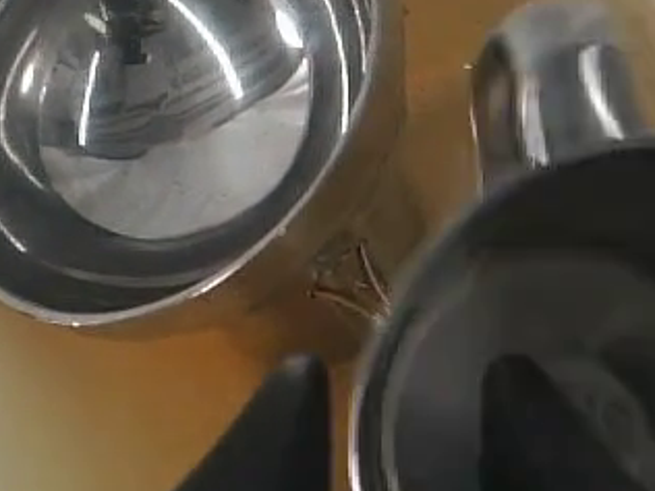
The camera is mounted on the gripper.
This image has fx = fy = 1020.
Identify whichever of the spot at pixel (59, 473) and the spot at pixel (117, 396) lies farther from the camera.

The spot at pixel (117, 396).

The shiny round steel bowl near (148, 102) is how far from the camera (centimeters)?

Depth: 25.8 cm.

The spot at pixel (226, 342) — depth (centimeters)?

I'd say 32.1 cm.

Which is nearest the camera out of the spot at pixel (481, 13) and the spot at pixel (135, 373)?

Looks like the spot at pixel (135, 373).

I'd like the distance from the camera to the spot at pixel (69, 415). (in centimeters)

Estimated at 24.4 cm.

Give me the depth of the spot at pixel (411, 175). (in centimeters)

Around 34.5 cm.

